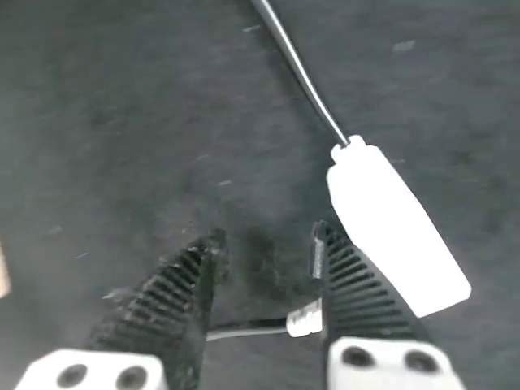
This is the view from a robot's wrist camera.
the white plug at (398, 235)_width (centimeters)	2
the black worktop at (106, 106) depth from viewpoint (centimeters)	13
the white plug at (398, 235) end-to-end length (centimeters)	6
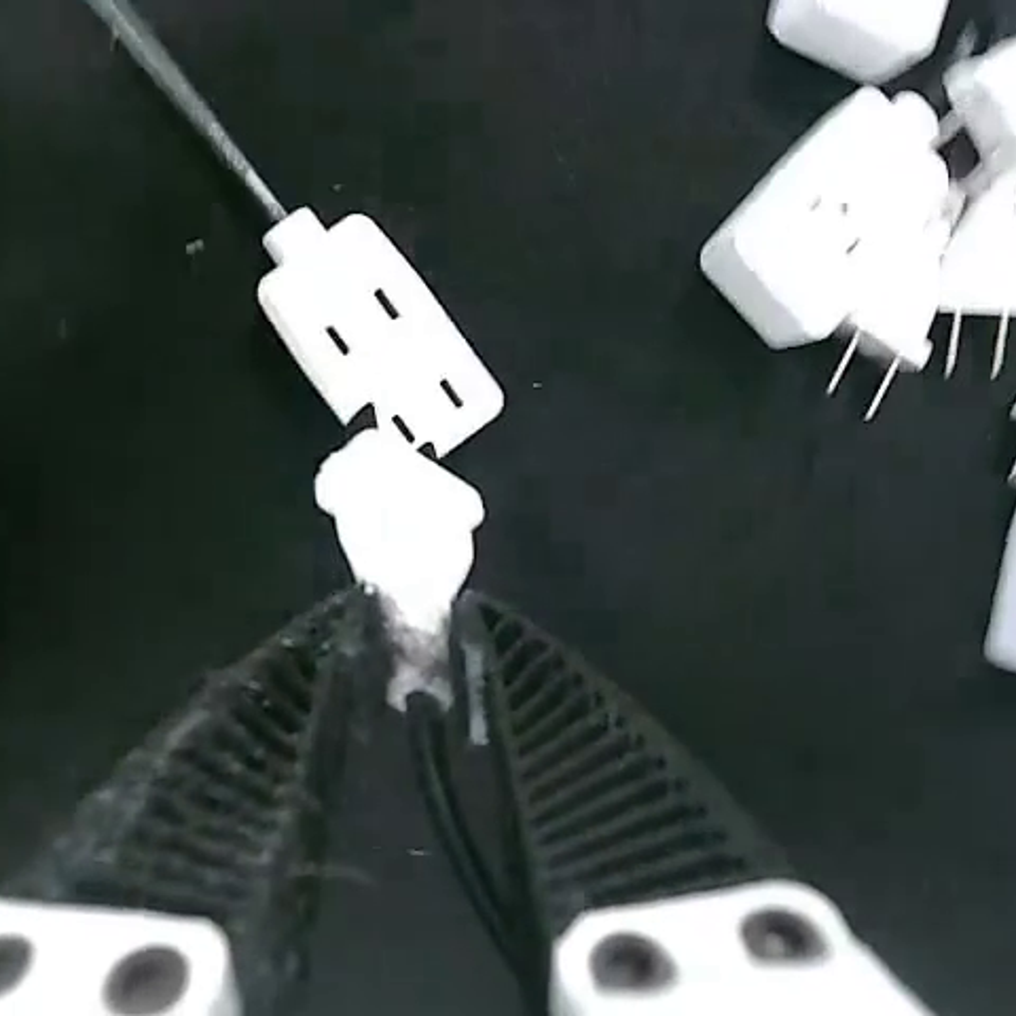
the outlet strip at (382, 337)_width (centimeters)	3
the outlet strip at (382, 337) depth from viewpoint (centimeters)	19
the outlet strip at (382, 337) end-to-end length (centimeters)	6
